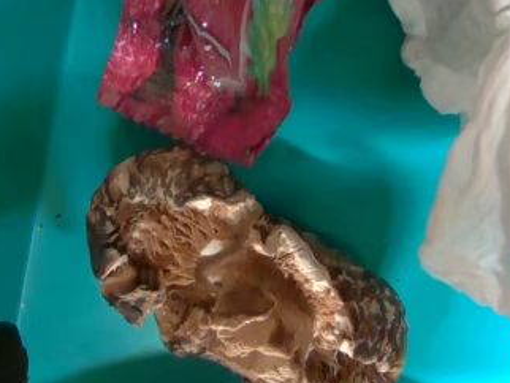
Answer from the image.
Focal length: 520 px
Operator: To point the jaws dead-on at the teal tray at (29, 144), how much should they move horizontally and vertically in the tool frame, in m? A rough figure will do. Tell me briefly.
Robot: Move 0.05 meters to the left and 0.03 meters up.
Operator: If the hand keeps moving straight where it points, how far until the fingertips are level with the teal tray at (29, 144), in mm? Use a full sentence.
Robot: Counting only the direction the gripper points, the teal tray at (29, 144) is ahead of the jaw tips by 24 millimeters.
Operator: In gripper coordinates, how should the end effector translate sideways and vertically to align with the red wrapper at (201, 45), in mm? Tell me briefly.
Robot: You'd move 11 millimeters to the left and 53 millimeters up.
